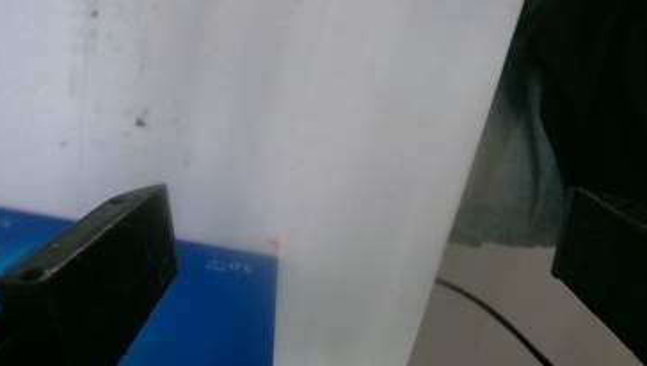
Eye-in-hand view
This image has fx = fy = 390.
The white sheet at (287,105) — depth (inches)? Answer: Depth: 11.3 in.
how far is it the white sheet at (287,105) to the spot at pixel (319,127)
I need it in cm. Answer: I'd say 2.9 cm.
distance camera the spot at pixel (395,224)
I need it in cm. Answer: Estimated at 32.2 cm.
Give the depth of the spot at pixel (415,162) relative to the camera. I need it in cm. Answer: Maybe 30.8 cm.
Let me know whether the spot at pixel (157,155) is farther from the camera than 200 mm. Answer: yes
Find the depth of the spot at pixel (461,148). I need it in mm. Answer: The depth is 309 mm.
